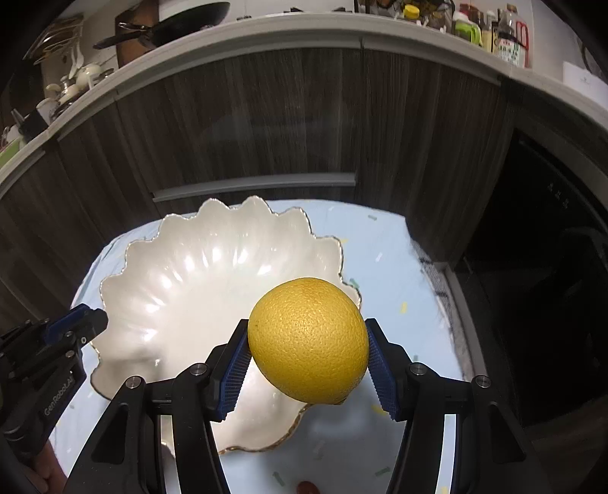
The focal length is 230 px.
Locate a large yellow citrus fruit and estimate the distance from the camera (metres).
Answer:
(309, 346), 0.082 metres

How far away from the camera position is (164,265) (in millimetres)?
261

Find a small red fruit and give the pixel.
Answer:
(306,487)

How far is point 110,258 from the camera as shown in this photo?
0.309 m

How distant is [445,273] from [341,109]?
69.4cm

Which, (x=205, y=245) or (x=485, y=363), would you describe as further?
(x=485, y=363)

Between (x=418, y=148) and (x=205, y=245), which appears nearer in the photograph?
(x=205, y=245)

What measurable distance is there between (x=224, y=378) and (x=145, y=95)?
609mm

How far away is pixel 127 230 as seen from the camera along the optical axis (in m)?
0.658

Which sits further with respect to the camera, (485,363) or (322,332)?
(485,363)

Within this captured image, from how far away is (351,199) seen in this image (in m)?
0.585

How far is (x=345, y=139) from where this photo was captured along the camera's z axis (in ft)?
1.514

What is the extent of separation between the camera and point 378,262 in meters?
0.277

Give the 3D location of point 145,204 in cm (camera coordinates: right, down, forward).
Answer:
(-49.6, -17.8, 58.2)

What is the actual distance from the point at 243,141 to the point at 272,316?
1.618 feet

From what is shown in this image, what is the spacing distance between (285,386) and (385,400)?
0.039 metres

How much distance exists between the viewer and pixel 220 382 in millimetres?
66

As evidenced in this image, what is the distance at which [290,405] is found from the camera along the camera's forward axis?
152mm

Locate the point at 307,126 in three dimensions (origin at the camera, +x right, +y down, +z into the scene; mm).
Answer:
(1, -289, 442)
